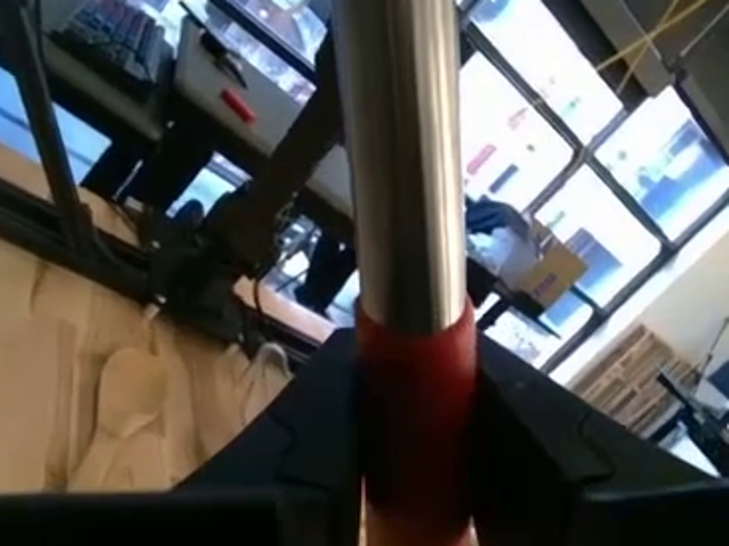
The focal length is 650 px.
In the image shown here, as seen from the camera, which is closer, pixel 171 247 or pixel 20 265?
pixel 20 265

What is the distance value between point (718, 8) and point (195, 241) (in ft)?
13.65

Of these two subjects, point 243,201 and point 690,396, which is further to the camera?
point 690,396

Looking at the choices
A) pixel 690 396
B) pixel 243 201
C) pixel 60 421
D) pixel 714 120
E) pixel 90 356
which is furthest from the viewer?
pixel 714 120

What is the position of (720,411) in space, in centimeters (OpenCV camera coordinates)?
(164.5, 64.2, 302.5)

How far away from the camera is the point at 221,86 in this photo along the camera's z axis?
41.81 inches

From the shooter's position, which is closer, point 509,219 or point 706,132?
point 509,219

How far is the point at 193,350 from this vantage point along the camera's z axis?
68.9cm

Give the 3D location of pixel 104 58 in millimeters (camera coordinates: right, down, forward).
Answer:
(-393, -324, 941)

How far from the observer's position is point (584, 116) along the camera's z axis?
414.4cm

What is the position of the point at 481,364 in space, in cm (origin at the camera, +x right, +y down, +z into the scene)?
(1.6, 1.2, 8.9)

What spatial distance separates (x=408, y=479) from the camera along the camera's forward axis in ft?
0.29

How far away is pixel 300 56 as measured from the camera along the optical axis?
3.35m

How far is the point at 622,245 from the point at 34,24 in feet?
15.37

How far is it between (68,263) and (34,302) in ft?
0.26

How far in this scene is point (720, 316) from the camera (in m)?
4.91

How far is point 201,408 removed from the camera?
62.6cm

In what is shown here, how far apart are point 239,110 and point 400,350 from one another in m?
0.98

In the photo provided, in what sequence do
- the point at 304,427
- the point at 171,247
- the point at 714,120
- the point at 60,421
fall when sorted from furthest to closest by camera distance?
the point at 714,120 > the point at 171,247 > the point at 60,421 > the point at 304,427

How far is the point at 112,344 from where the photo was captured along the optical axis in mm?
599

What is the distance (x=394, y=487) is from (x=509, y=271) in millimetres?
3029

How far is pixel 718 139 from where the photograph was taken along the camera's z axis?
4.32 m

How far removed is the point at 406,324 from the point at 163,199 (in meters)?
0.96
